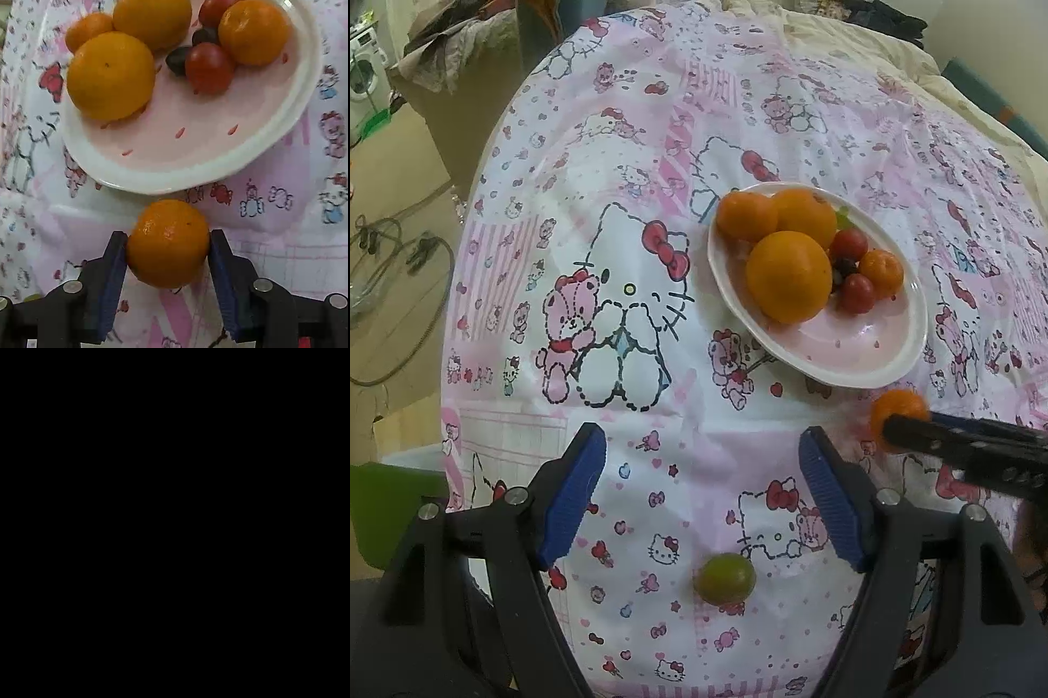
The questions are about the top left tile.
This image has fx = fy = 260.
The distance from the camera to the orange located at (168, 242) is 4 inches.
